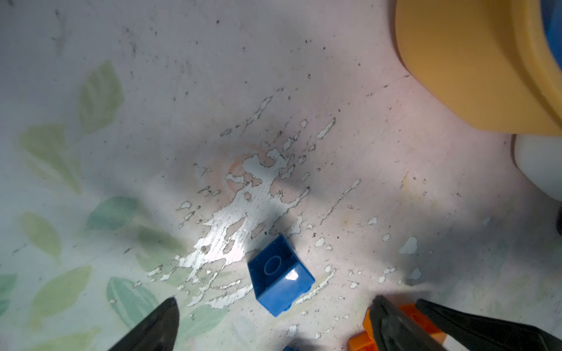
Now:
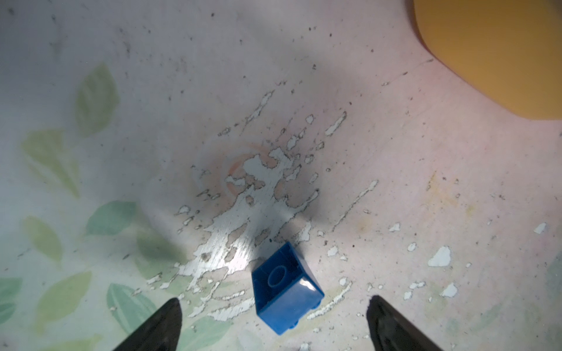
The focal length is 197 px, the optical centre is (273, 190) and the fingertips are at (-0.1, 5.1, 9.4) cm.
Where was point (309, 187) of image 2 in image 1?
[301, 185]
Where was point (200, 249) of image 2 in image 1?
[200, 243]
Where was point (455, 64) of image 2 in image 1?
[427, 81]
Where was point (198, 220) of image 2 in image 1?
[198, 215]
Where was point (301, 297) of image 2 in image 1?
[295, 282]
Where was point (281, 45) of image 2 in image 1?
[280, 54]
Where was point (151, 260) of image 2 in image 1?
[152, 253]
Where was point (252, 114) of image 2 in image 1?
[252, 117]
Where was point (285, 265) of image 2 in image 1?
[280, 255]
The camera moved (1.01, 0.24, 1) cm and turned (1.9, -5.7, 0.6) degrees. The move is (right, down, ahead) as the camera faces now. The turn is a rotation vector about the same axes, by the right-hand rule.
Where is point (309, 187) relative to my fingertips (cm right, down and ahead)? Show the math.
In image 1: (301, 185)
Lens distortion: small
Without the rotation = (301, 185) rotated by (-1.9, 5.7, -0.6) degrees = (321, 191)
Disparity in x = 321 − 309 = 12 px
Pixels from centre = 321 − 273 = 48 px
Depth = (focal length × move right − pixels from centre × move ahead) ÷ disparity = (197 × 1.01 − 48 × 1) ÷ 12 = (198.97 − 48) ÷ 12 = 150.97 ÷ 12 = 12.6 cm
Right of the camera = (x − centre x) × depth ÷ focal length = (309 − 273) × 12.6 ÷ 197 = 2.3 cm
Down from the camera = (y − centre y) × depth ÷ focal length = (187 − 190) × 12.6 ÷ 197 = -0.2 cm
From the fingertips = (right, down, depth) − fingertips = (2.3, -0.2, 12.6) − (-0.1, 5.1, 9.4) = (2.4, -5.3, 3.2) cm
Is that point where the fingertips would close? no
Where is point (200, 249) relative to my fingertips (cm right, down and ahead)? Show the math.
In image 1: (200, 243)
Lens distortion: small
Without the rotation = (200, 243) rotated by (-1.9, 5.7, -0.6) degrees = (222, 249)
Disparity in x = 222 − 200 = 22 px
Pixels from centre = 222 − 273 = -51 px
Depth = (focal length × move right − pixels from centre × move ahead) ÷ disparity = (197 × 1.01 − (-51) × 1) ÷ 22 = (198.97 − (-51)) ÷ 22 = 249.97 ÷ 22 = 11.4 cm
Right of the camera ≈ -4.2 cm
Down from the camera ≈ 3.2 cm
From the fingertips = (right, down, depth) − fingertips = (-4.2, 3.2, 11.4) − (-0.1, 5.1, 9.4) = (-4.1, -1.9, 2.0) cm
Is that point where the fingertips would close? no
